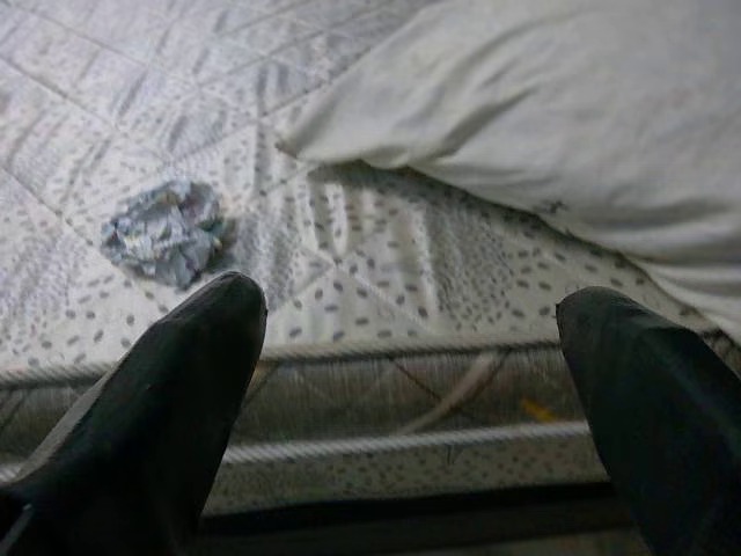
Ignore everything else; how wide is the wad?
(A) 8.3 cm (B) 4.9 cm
(A) 8.3 cm

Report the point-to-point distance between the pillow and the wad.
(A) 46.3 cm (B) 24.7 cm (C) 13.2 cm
(B) 24.7 cm

